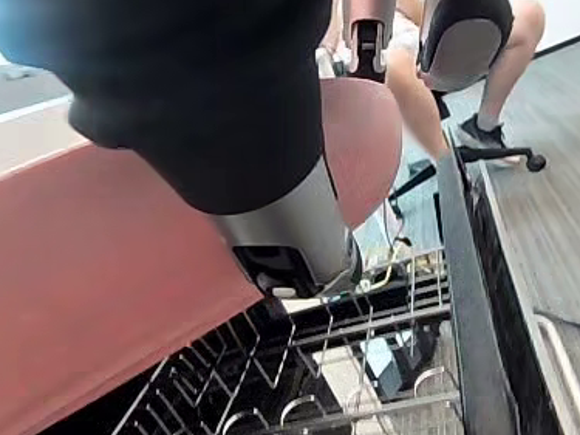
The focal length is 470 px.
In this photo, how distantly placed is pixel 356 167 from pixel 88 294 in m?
0.067

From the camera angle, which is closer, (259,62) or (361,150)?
(259,62)

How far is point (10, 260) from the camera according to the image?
0.261 feet

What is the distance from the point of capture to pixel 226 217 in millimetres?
71

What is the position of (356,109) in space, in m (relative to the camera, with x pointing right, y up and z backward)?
(0.017, 0.027, -0.116)

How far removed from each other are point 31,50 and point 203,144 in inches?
0.83

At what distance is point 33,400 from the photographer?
0.290ft

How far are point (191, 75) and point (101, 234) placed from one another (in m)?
0.043

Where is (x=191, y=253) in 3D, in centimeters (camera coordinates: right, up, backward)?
(-1.9, -0.7, -9.0)

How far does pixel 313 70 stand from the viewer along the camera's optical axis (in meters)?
0.060

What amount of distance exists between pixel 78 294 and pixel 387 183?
7.8 cm

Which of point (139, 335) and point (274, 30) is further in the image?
point (139, 335)

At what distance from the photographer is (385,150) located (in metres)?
0.120

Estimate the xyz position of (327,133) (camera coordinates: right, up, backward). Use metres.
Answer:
(0.009, 0.020, -0.113)

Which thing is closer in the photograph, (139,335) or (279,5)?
(279,5)

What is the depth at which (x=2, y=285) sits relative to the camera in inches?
3.16

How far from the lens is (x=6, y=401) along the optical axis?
0.284 feet

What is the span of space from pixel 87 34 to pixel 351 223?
8.4 cm

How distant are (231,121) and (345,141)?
63 millimetres

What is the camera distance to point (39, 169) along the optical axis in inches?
3.07

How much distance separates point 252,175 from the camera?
0.064 meters
